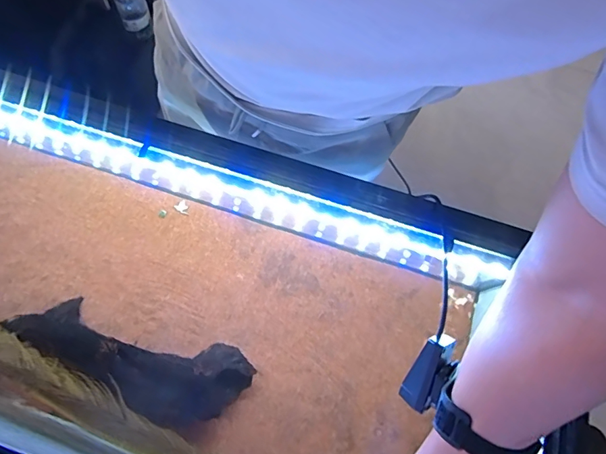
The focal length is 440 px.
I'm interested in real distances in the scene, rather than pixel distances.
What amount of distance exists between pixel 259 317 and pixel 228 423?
0.161m

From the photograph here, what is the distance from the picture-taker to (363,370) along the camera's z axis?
727mm

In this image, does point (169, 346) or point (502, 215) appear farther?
point (502, 215)

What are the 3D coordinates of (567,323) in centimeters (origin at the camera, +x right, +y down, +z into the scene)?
(17.1, 6.1, 30.5)

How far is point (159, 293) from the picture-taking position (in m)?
0.720

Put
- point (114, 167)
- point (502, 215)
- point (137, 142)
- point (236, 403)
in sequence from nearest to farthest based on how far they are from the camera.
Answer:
point (137, 142), point (114, 167), point (236, 403), point (502, 215)

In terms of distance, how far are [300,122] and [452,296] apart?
45.0 cm

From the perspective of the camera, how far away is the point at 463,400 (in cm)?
37.7

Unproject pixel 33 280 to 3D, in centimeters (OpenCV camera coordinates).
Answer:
(-43.0, 8.4, 68.0)

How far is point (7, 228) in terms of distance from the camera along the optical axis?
69.3 cm

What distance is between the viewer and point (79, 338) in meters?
0.636

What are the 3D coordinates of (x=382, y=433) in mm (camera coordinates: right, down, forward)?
(116, 309, 700)

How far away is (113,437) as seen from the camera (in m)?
0.532

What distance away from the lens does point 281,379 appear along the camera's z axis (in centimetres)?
70.9

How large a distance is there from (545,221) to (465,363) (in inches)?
5.60

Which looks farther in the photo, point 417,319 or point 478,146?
point 478,146

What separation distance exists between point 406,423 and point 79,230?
60.2 cm

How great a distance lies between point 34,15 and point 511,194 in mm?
1469

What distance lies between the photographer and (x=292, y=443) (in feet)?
2.253

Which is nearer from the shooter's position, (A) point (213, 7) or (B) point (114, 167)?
(A) point (213, 7)

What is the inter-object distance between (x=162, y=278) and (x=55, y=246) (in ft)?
0.597

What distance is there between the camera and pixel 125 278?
2.346 ft

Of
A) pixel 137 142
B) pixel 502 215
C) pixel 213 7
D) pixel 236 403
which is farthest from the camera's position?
pixel 502 215
